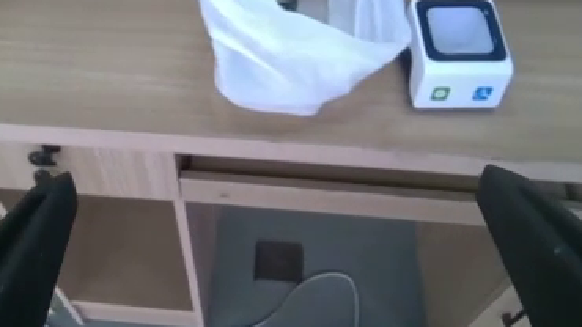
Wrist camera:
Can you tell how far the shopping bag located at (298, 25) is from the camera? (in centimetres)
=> 46.4 centimeters
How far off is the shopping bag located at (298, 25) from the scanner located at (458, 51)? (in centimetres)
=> 17.3 centimeters
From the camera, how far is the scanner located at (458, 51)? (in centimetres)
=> 53.6 centimeters
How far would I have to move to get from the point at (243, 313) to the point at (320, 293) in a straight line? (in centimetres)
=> 17.4 centimeters
